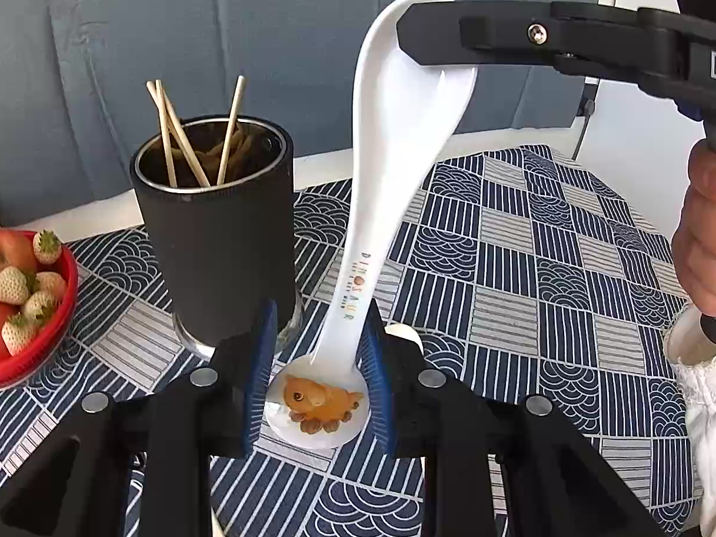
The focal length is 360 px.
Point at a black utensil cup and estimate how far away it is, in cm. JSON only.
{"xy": [222, 244], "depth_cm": 20.4}
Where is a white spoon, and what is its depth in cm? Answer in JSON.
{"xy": [409, 108], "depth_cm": 9.9}
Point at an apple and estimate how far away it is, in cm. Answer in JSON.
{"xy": [3, 249], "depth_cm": 23.2}
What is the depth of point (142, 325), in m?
0.293
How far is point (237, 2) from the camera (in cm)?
35.1
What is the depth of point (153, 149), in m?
0.228
